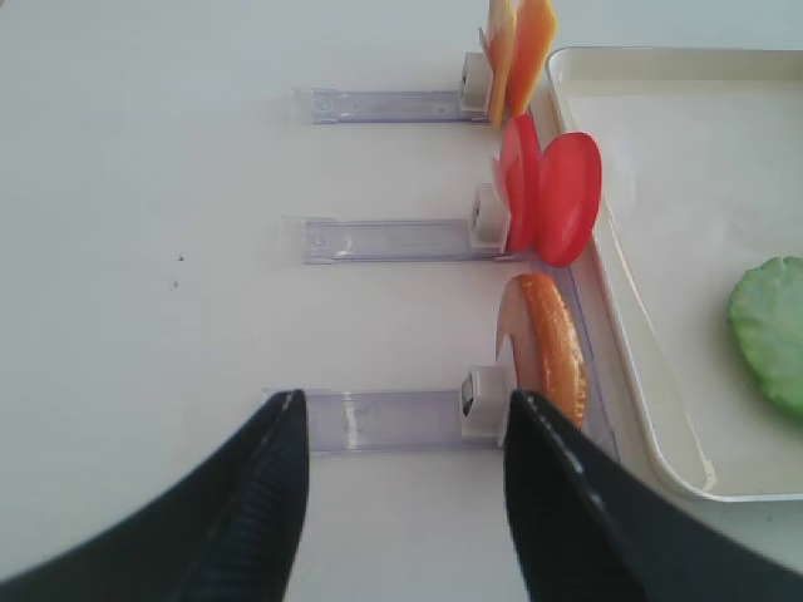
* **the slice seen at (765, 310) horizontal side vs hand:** right
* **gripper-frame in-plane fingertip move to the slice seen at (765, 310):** 21 cm to the right / 8 cm down
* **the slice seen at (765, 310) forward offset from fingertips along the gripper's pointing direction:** 22 cm
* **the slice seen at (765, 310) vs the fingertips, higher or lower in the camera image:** higher
